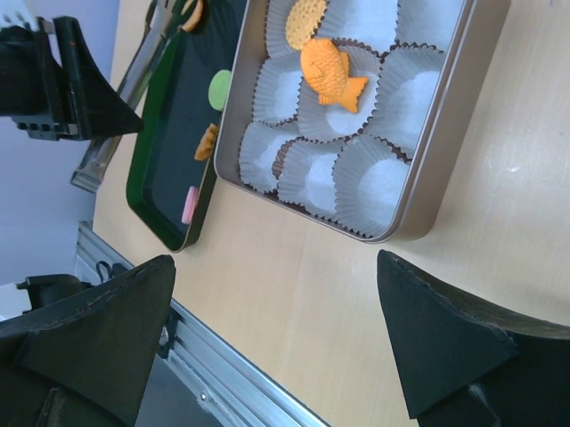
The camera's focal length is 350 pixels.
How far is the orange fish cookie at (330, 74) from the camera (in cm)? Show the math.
Real span ≈ 6.1 cm
Opposite edges: (304, 44), (357, 107)
Span in pixels = √((357 - 304)² + (107 - 44)²) = 82 px
Distance = focal length × real span / span in pixels = 350 × 6.1 / 82 = 26.0 cm
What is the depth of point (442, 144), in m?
0.206
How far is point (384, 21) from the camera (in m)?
0.250
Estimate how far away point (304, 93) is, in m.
0.280
